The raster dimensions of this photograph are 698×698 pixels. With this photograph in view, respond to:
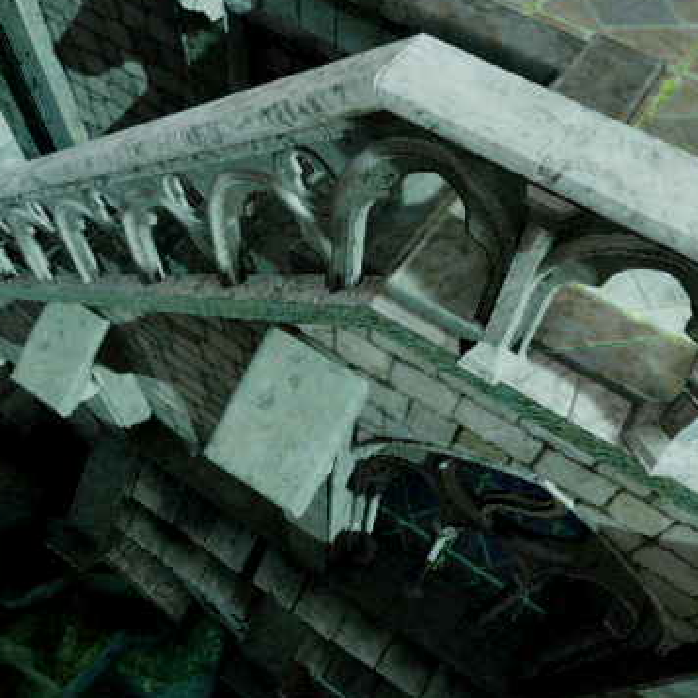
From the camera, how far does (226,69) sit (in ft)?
20.9

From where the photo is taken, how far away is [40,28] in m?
8.13

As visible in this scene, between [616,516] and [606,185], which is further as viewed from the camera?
[616,516]

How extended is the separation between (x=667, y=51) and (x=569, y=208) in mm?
3425

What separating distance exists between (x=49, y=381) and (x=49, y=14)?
4590 millimetres

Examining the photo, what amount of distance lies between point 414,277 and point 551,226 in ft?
3.28

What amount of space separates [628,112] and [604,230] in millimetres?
2281

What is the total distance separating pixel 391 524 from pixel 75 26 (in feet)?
24.7

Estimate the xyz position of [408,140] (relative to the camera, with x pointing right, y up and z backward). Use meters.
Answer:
(0.24, 0.82, -2.41)

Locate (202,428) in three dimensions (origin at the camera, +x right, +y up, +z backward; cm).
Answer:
(-168, -93, -768)

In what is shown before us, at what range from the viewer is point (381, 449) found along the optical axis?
503 centimetres

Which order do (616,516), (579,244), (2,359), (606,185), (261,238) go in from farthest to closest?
(2,359), (261,238), (616,516), (579,244), (606,185)

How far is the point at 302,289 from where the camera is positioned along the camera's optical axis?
3.74m

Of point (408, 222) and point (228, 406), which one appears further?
point (228, 406)

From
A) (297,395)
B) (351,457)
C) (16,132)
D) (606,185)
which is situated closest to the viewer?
(606,185)

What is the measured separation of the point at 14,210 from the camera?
5595mm

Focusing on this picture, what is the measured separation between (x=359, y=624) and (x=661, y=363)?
19.4 feet

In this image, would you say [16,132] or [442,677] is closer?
[442,677]

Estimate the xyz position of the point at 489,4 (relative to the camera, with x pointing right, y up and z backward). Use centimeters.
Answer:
(107, 260, -456)

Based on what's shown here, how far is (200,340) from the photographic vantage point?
5596mm

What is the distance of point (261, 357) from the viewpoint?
4.08m

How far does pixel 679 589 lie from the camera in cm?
345

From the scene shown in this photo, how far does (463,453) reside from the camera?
377 cm
